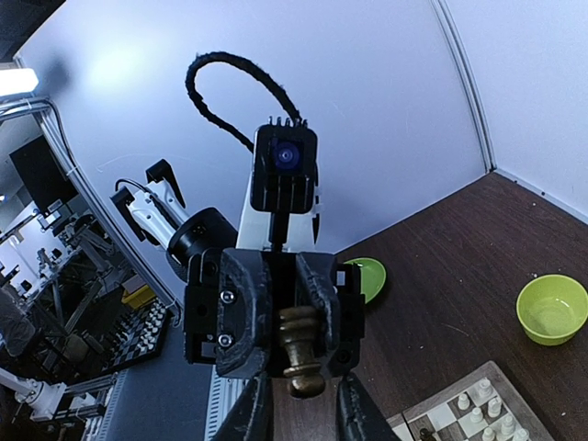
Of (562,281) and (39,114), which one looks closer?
(562,281)

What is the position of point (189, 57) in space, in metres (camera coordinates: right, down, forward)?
(-0.243, -0.357, 0.603)

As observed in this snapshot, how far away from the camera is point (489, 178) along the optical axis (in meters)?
0.718

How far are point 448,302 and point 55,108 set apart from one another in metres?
0.981

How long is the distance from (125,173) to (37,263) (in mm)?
3133

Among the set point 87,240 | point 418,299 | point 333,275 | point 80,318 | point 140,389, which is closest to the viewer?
point 333,275

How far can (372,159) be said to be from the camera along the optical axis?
74.9 centimetres

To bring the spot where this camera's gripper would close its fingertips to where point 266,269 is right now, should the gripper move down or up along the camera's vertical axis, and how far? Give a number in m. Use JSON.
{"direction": "up", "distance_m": 0.034}

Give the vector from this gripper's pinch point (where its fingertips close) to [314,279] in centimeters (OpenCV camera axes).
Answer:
(0.4, -3.2, 2.2)

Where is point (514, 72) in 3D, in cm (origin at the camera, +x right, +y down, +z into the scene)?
(45.8, -31.1, 50.4)

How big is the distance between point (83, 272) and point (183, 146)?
382.0 centimetres

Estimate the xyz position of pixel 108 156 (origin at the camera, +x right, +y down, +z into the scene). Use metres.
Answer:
(-0.470, -0.152, 0.665)

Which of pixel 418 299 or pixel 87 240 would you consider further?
pixel 87 240

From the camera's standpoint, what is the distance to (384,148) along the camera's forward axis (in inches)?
29.20

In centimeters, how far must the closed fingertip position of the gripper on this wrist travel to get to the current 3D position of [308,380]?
1.5

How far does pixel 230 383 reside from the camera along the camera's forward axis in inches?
22.07

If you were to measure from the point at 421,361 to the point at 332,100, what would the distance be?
0.567m

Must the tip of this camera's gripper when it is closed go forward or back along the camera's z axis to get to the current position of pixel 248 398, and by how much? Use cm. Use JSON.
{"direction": "back", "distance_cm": 1.8}

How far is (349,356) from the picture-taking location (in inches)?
6.34

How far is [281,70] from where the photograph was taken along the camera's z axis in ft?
2.105

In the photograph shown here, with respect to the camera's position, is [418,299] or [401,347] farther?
[418,299]

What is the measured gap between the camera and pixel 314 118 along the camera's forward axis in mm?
694

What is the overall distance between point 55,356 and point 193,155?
2736 millimetres

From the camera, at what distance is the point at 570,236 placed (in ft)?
1.431

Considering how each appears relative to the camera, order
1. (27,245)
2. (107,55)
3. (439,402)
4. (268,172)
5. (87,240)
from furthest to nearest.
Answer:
1. (27,245)
2. (87,240)
3. (107,55)
4. (439,402)
5. (268,172)

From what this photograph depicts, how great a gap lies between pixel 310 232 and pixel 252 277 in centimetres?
8.3

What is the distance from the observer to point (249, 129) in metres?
0.682
